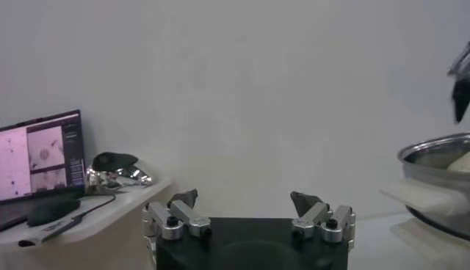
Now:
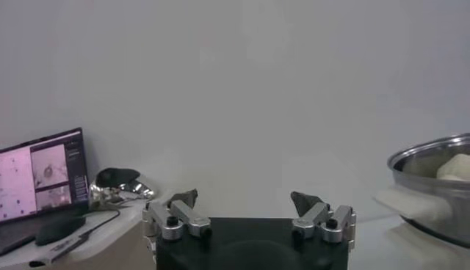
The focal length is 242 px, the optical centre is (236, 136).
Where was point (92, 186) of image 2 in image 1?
[89, 170]
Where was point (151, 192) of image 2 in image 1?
[149, 179]
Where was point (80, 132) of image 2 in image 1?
[78, 114]
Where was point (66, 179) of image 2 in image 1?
[62, 162]
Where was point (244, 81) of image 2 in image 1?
[250, 69]
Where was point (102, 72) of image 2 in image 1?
[103, 53]
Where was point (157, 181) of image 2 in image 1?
[156, 168]
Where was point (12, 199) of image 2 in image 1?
[7, 180]
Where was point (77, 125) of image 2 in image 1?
[75, 106]
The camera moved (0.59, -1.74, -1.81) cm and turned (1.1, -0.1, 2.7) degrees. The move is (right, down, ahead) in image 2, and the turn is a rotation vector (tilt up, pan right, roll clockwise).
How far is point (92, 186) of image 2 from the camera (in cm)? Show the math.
Same point in image 1: (89, 170)
Lens distortion: small
With the camera's turn undone = (89, 170) rotated by (-1.1, 0.1, -2.7) degrees = (91, 182)
Disparity in y = 182 - 186 = -4 px, too small to triangulate
Estimated depth ≈ 67.6 cm
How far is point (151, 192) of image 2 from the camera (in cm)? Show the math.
Same point in image 1: (149, 179)
Lens distortion: small
With the camera's turn undone = (149, 179) rotated by (-1.1, 0.1, -2.7) degrees = (151, 188)
Disparity in y = 188 - 192 = -4 px, too small to triangulate
Estimated depth ≈ 67.8 cm
